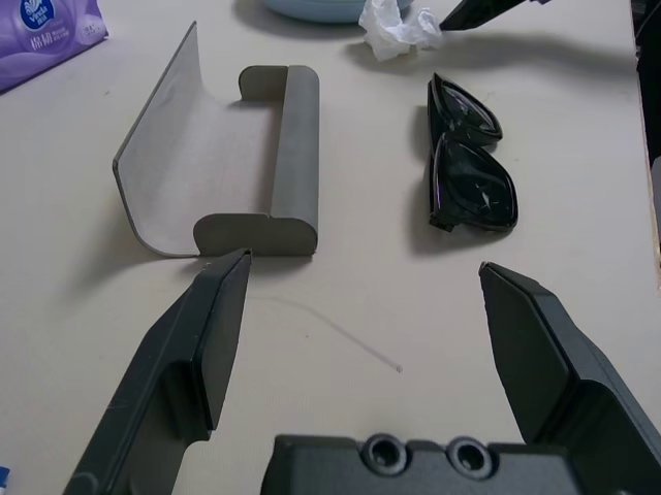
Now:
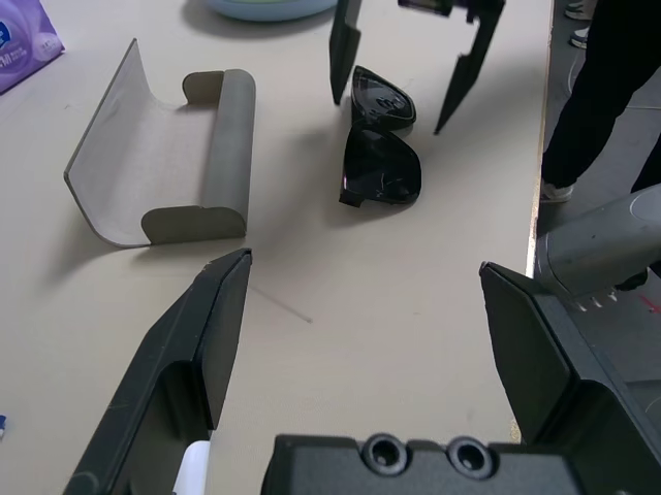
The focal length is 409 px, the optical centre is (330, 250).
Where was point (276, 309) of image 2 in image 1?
[355, 351]
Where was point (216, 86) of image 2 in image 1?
[278, 81]
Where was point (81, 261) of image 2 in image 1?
[115, 269]
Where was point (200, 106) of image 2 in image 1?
[256, 104]
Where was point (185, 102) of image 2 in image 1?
[239, 98]
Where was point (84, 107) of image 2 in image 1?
[126, 96]
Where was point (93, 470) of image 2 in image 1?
on the gripper
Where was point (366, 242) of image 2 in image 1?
[458, 275]
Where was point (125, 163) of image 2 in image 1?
[173, 158]
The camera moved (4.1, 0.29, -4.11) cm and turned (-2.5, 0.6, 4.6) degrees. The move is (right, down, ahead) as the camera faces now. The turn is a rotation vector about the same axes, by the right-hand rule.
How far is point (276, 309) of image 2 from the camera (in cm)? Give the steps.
Match in image 1: (355, 351)
Lens distortion: small
With the camera's turn undone = (355, 351) rotated by (2.5, -0.6, -4.6) degrees = (358, 330)
Disparity in x = 358 − 276 = 82 px
Pixels from centre = 358 − 330 = 28 px
Depth = (focal length × move right − pixels from centre × move ahead) / disparity = (409 × 4.1 − 28 × (-4.11)) / 82 = (1676.9 − (-115.08)) / 82 = 1791.98 / 82 = 21.9 cm
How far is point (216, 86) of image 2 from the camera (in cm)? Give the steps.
Match in image 1: (278, 81)
Lens distortion: small
With the camera's turn undone = (278, 81) rotated by (2.5, -0.6, -4.6) degrees = (258, 64)
Disparity in x = 258 − 216 = 42 px
Pixels from centre = 258 − 330 = -72 px
Depth = (focal length × move right − pixels from centre × move ahead) / disparity = (409 × 4.1 − (-72) × (-4.11)) / 42 = (1676.9 − 295.92) / 42 = 1380.98 / 42 = 32.9 cm
